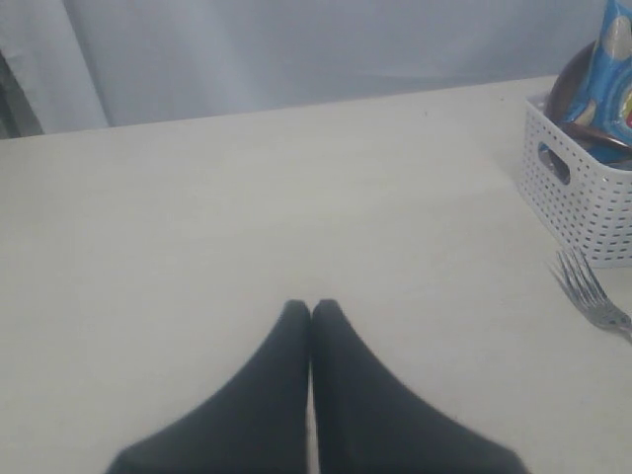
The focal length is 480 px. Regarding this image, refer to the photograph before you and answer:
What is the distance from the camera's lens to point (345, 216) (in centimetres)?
45.5

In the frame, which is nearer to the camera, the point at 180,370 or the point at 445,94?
the point at 180,370

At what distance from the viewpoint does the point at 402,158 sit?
0.540 metres

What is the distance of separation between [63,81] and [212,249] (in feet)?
1.436

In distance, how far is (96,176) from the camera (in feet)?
1.786

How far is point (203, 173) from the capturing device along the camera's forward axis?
538mm

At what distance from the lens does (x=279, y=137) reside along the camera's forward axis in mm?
602

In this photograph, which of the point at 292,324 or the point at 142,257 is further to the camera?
the point at 142,257

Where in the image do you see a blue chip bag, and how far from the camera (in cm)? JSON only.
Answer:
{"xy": [612, 58], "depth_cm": 37.4}

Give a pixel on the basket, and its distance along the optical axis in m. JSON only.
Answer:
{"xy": [584, 198], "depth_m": 0.358}

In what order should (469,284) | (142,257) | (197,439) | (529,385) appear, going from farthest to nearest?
1. (142,257)
2. (469,284)
3. (529,385)
4. (197,439)

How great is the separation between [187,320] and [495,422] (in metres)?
0.215

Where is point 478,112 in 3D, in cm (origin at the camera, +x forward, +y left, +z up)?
(63.0, -21.2, 13.3)

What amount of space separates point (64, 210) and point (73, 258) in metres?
0.086

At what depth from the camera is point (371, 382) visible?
0.076 meters

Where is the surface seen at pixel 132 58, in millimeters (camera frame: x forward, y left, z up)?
(692, 256, 221)

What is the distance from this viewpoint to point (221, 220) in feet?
1.514

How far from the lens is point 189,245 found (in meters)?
0.433

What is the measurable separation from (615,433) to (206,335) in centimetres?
25.6

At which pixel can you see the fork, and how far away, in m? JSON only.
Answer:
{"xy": [593, 295], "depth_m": 0.353}
